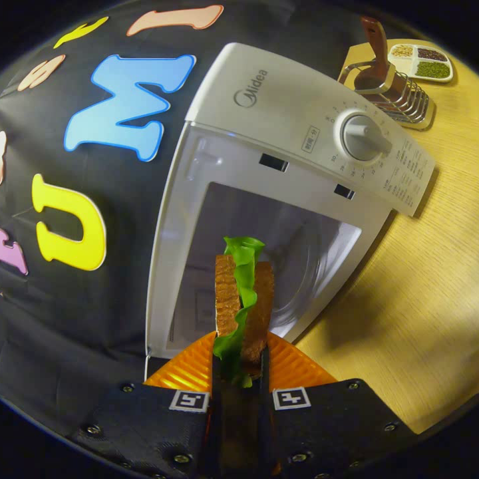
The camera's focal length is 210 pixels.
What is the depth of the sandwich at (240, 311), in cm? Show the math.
Physical size ≈ 3.2 cm
Edges: (216, 311), (271, 312)
Size in the image = √((271 − 216)² + (312 − 311)²) = 55 px
Depth = focal length × physical size / size in the image = 210 × 3.2 / 55 = 12.2 cm
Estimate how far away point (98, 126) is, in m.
0.359
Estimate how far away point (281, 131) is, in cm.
10.9
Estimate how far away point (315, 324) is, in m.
0.321
